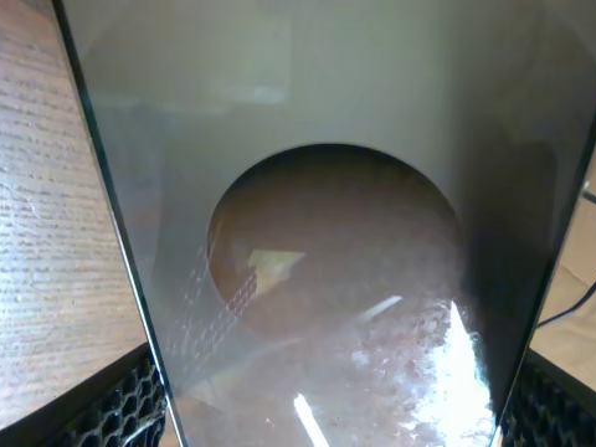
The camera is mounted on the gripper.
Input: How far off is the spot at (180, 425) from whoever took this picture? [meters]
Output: It's 0.10m away.
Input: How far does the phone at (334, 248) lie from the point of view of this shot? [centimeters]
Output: I'd say 8cm.
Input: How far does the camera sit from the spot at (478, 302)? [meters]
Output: It's 0.08m away.
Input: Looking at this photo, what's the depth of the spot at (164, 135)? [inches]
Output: 3in.
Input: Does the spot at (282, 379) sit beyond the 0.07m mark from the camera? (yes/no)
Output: yes
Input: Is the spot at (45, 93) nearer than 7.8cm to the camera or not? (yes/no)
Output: no
